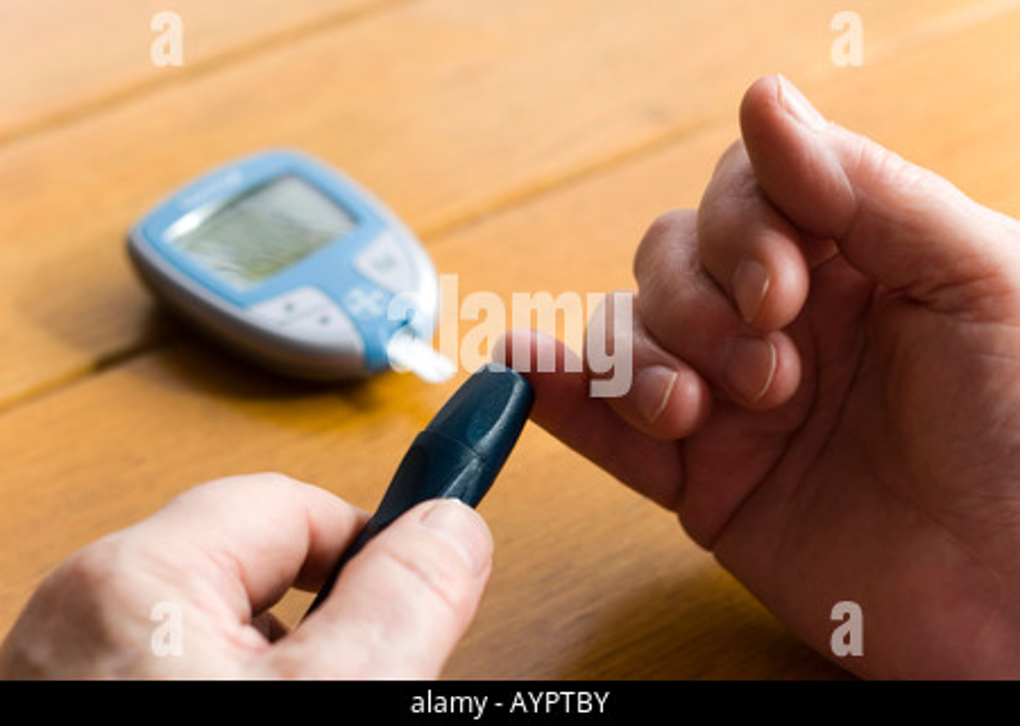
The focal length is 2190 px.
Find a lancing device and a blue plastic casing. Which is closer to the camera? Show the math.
Lancing device: pixel (452, 452), depth ≈ 40.6 cm
Blue plastic casing: pixel (304, 291), depth ≈ 50.0 cm
Depths: 40.6 < 50.0
Closer: lancing device
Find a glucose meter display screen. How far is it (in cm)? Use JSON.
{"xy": [261, 232], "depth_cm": 51.8}
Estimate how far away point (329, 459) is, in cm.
47.4
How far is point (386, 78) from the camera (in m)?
0.58
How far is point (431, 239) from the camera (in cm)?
52.6
